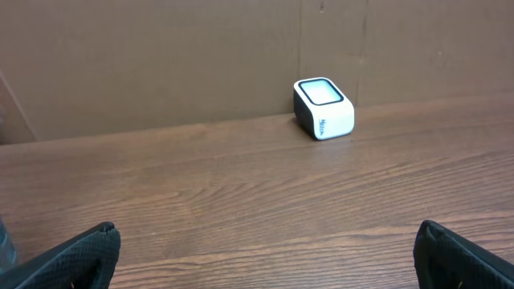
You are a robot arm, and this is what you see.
**How far is the scanner at <323, 107> from where the picture was taken (mm)? Answer in JSON.**
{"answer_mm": 489}

**What's the grasp width for the scanner at <323, 107> (mm)? Answer in JSON.**
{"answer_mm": 112}

